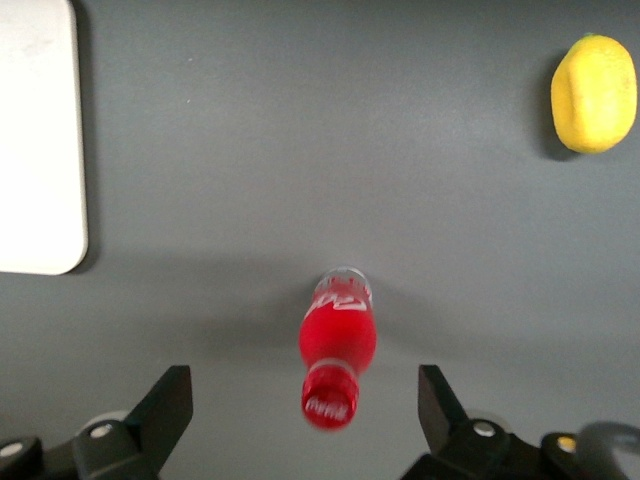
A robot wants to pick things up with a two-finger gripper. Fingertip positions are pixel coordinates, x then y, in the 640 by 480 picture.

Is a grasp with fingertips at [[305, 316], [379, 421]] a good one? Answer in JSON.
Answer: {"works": true}

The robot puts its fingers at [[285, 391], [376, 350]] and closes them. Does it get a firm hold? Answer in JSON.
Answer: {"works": true}

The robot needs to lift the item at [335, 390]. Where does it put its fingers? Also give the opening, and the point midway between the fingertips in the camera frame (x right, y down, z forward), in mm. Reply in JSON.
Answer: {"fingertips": [[302, 315], [376, 425]], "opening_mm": 72, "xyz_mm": [8, 69, 202]}

